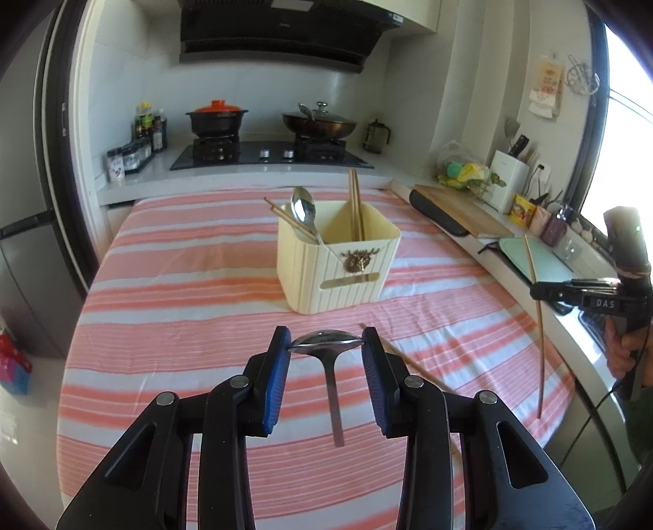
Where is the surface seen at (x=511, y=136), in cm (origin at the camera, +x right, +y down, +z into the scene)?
(85.1, -60.8, 79.2)

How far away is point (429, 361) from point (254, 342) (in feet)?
0.83

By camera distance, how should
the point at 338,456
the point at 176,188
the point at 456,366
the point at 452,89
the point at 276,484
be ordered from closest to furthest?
the point at 276,484
the point at 338,456
the point at 456,366
the point at 176,188
the point at 452,89

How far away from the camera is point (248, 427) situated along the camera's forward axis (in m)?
0.06

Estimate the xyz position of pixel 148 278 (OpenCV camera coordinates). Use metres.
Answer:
(-0.312, 0.015, 0.367)

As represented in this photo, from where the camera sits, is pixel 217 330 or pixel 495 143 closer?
pixel 217 330

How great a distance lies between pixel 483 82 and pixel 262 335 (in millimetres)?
1281

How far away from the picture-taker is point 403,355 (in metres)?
0.34

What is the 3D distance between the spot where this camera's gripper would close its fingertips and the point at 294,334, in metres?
0.22

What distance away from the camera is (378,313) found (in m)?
0.40

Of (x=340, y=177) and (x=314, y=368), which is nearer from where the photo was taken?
(x=314, y=368)

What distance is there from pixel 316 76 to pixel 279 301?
1208 mm

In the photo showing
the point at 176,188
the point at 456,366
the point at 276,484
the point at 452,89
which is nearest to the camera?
the point at 276,484

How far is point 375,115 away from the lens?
48.54 inches

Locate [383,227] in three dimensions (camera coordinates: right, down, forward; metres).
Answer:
(0.094, -0.068, 0.396)

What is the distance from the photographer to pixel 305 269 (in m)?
0.32

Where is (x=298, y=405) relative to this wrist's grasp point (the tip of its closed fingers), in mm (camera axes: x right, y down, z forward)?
(-30, 122, 130)

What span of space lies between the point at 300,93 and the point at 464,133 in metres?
0.83

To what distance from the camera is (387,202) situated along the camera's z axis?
807 millimetres

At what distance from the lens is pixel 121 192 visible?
556 millimetres

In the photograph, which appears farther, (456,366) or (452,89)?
(452,89)

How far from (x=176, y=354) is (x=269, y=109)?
1204mm

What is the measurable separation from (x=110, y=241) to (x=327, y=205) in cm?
75.1

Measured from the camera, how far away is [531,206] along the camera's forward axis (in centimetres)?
74.5

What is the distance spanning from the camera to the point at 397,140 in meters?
1.12

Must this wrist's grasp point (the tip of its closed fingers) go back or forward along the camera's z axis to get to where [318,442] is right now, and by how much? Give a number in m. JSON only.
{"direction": "forward", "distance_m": 0.097}

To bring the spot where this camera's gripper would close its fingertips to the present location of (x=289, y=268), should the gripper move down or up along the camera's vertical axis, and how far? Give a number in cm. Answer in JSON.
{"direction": "up", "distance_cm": 3.6}
